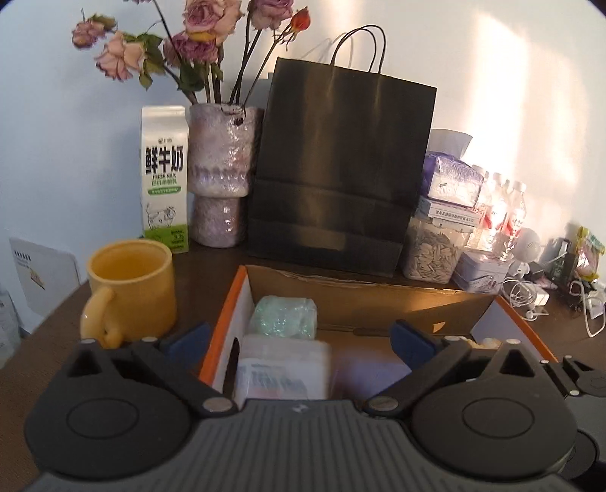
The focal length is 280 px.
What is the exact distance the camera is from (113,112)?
46.8 cm

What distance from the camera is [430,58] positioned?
0.409m

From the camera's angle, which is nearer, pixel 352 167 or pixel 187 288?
pixel 187 288

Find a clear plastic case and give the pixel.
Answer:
[281, 371]

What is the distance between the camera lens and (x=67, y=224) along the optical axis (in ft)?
1.911

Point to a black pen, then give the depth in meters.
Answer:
[231,363], 0.200 meters

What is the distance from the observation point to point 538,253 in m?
0.484

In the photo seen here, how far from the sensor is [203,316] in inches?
12.03

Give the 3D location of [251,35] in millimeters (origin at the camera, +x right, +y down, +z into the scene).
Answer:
(-76, -332, 334)

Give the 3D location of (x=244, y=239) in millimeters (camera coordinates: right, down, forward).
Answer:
(-101, -23, 497)

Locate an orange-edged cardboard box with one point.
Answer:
(224,333)

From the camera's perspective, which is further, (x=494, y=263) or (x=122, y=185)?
(x=122, y=185)

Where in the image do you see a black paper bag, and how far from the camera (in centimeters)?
[341,170], 41.3 centimeters

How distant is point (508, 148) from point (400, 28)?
340mm

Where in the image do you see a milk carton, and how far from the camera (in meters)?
(164, 178), 0.367 meters

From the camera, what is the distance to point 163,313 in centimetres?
25.7

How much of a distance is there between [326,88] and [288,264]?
286mm

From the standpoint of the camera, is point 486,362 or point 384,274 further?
point 384,274

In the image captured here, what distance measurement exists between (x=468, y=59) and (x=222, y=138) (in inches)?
19.97

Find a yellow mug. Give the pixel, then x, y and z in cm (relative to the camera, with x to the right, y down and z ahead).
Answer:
[132,287], at (-15.0, 3.1, 21.9)

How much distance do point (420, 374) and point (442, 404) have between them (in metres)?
0.017

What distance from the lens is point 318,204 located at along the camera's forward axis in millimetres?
434

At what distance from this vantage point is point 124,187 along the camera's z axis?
0.539 metres
